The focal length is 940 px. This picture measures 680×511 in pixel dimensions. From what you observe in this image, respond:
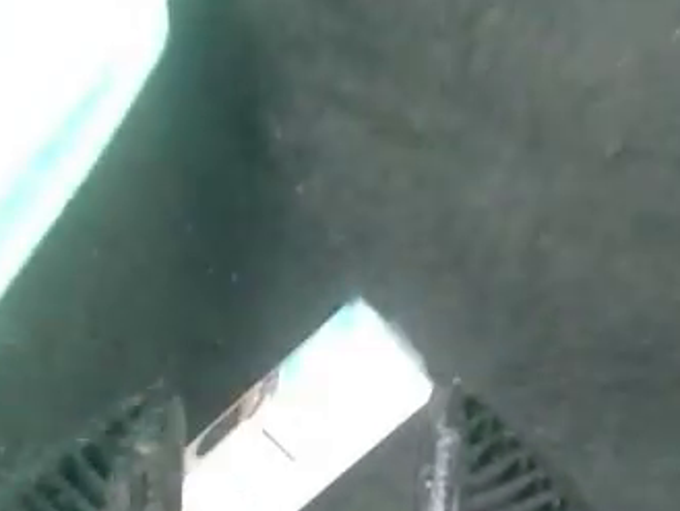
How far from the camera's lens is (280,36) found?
0.144 meters

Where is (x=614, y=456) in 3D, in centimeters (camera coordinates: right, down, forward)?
(4.5, 3.3, 16.0)

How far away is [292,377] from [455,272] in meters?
0.031

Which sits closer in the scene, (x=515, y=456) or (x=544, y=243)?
(x=515, y=456)

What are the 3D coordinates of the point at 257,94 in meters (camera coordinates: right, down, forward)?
(-0.013, -0.025, 0.146)

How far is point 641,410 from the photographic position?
0.158 meters

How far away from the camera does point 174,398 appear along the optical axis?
4.94 inches

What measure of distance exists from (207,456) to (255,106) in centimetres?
5.8

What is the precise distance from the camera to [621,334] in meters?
0.156

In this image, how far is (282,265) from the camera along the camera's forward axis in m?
0.152

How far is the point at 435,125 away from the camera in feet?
0.485

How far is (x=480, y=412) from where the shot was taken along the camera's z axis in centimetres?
12.5

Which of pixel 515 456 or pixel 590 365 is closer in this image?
pixel 515 456

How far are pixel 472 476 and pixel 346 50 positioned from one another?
0.068m

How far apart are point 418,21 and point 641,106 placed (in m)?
0.036

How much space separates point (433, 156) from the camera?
0.488 feet
